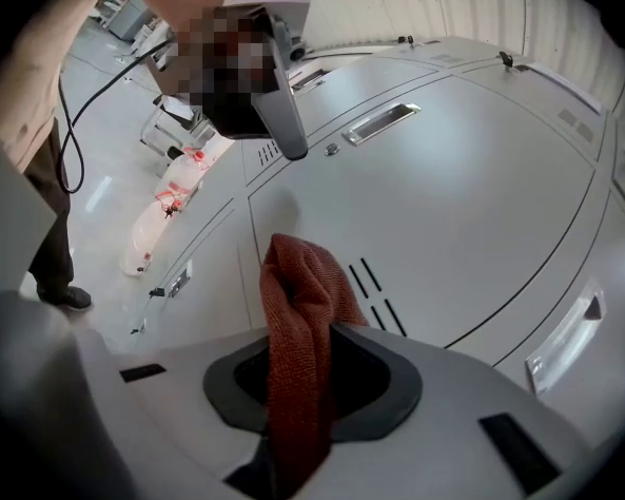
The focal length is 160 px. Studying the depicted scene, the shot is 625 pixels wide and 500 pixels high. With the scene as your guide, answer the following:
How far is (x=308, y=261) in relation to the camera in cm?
11.2

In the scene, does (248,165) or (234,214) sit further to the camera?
(248,165)

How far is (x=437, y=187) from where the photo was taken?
109mm

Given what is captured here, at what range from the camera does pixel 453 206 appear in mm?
99

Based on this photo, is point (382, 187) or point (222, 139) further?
point (222, 139)

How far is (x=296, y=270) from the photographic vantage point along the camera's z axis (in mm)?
108

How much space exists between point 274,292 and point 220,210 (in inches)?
9.83

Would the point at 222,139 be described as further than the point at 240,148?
Yes

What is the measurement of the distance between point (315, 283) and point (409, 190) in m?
0.11

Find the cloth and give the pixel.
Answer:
[300,331]

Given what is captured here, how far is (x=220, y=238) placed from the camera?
240 millimetres

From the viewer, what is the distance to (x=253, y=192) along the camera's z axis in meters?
0.23

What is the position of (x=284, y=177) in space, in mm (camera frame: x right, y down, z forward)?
(-40, -101, 208)

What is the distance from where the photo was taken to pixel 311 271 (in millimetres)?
110

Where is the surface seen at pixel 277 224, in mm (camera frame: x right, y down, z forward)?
(-41, -30, 184)

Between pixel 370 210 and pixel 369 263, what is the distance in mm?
48

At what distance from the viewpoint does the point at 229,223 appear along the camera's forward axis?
0.790ft

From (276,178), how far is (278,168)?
0.02m
